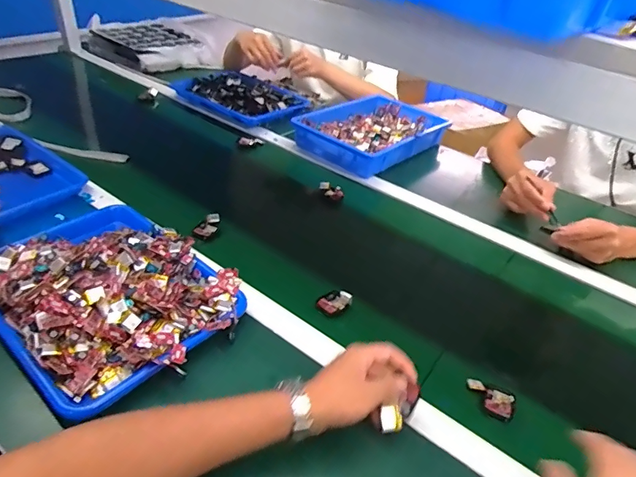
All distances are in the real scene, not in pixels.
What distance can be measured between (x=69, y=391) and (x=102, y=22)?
1414mm

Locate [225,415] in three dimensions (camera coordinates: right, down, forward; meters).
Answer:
(-0.084, 0.160, 0.406)

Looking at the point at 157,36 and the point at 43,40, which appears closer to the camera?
the point at 157,36

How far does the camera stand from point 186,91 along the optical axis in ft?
3.89

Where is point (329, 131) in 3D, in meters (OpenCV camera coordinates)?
(0.028, -0.254, 1.061)

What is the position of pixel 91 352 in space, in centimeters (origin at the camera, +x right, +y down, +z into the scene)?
(-25.9, 13.0, 51.3)

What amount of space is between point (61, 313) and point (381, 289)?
0.51 metres

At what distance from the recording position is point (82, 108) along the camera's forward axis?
1417 mm

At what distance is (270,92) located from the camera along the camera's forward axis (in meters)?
1.17

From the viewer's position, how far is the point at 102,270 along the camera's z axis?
1.825 feet

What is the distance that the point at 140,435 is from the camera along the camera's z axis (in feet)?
1.23

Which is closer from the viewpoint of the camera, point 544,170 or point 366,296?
point 366,296

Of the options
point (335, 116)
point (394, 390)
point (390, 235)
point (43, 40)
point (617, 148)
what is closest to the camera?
point (394, 390)

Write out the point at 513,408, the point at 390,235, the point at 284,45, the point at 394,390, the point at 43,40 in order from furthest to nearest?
1. the point at 43,40
2. the point at 284,45
3. the point at 390,235
4. the point at 513,408
5. the point at 394,390

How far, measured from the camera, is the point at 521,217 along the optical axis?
92.4 centimetres

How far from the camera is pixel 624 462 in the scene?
0.37 meters

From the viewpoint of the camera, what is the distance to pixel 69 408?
0.46m

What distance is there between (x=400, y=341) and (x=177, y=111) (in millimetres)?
986

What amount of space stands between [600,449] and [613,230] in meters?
0.48

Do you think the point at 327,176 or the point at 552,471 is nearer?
the point at 552,471

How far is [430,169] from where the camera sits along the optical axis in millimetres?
1082

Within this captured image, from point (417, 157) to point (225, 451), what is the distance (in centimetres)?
84.0

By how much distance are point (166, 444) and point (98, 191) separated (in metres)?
0.56
